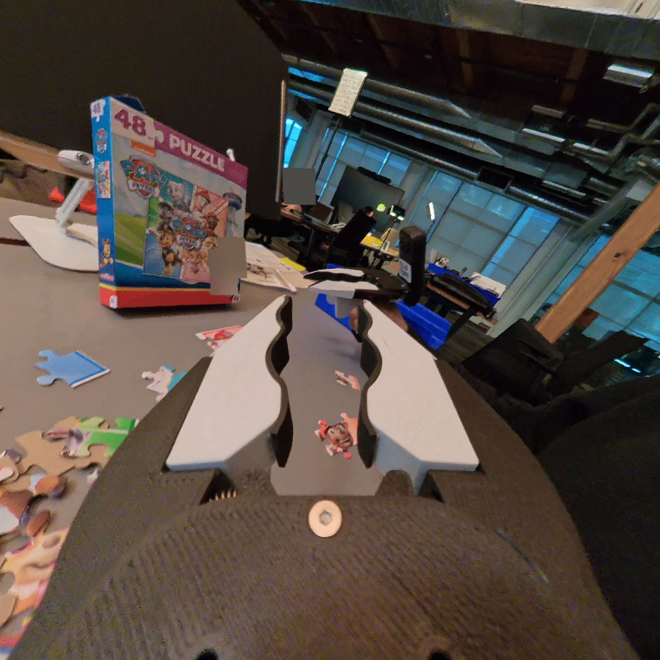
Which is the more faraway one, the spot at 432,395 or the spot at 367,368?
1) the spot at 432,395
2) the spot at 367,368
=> 2) the spot at 367,368
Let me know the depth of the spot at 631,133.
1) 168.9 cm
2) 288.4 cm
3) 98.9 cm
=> 2) 288.4 cm
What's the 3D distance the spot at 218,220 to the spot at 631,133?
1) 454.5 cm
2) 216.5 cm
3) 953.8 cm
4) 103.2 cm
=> 1) 454.5 cm
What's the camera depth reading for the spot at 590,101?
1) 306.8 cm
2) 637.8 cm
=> 1) 306.8 cm
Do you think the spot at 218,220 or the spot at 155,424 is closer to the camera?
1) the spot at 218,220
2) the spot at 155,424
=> 2) the spot at 155,424
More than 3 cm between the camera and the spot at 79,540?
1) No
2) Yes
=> 2) Yes
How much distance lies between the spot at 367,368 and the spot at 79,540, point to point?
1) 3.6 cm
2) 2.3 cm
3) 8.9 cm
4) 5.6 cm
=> 3) 8.9 cm
